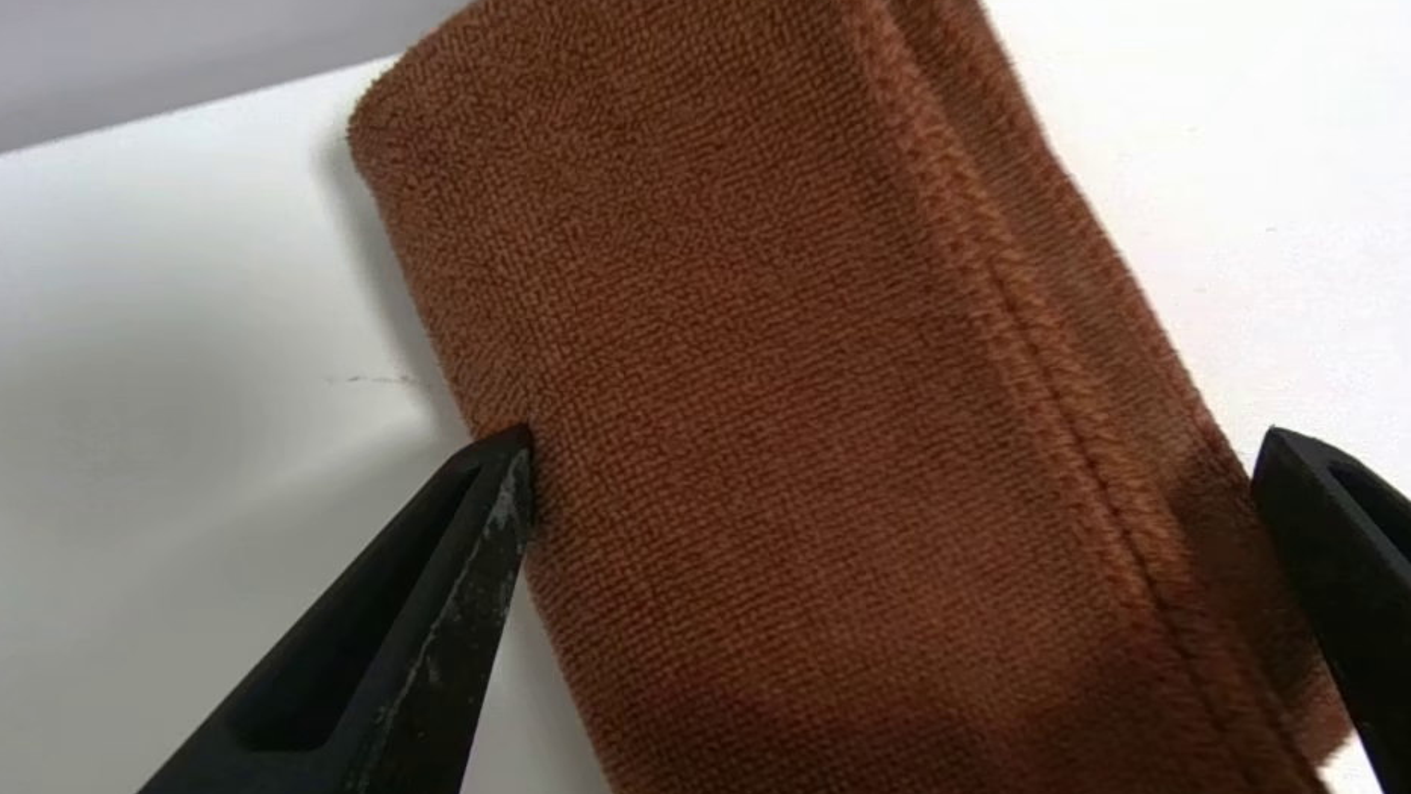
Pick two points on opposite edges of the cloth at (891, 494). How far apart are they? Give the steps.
True span ≈ 9.5 cm
Edges: (551, 638), (1186, 371)
Span in pixels = √((1186 - 551)² + (638 - 371)²) = 689 px
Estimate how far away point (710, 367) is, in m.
0.120
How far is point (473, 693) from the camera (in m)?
0.099
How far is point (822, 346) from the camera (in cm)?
12.1
